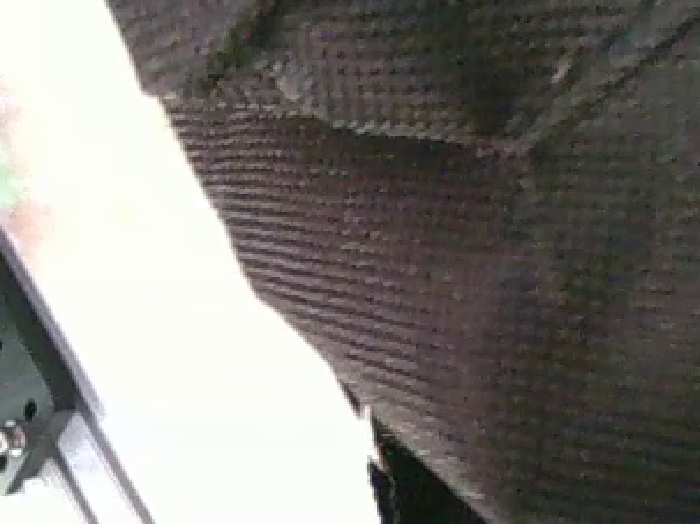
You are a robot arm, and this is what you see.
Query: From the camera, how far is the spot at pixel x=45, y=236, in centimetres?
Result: roughly 33.7 centimetres
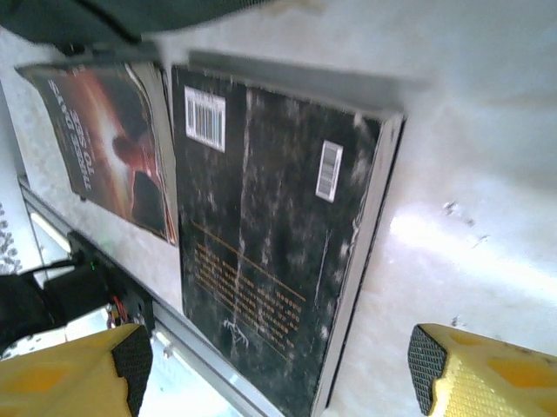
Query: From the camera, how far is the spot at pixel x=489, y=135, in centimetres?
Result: roughly 12.5 centimetres
